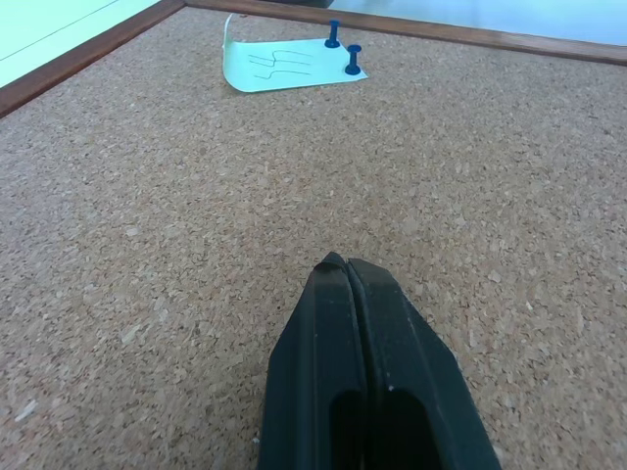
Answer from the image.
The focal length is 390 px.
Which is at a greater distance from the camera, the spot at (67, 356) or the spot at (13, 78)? spot at (13, 78)
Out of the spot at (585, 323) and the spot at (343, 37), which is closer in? spot at (585, 323)
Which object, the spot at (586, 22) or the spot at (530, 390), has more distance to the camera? spot at (586, 22)
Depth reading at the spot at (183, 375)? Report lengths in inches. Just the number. 3.6
